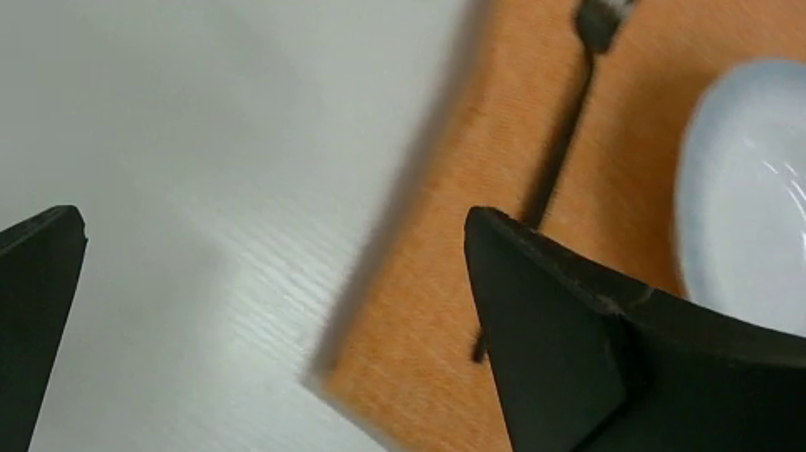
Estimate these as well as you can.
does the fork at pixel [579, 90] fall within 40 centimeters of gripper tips yep
